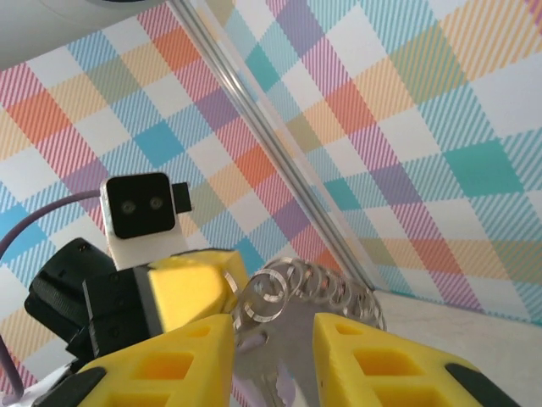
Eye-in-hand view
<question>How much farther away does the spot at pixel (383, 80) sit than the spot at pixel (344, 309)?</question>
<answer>about 38.1 cm</answer>
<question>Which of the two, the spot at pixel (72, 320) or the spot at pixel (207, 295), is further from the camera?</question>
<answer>the spot at pixel (72, 320)</answer>
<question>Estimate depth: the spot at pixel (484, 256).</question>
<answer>about 58.6 cm</answer>
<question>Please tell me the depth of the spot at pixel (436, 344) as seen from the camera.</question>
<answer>about 64.8 cm</answer>
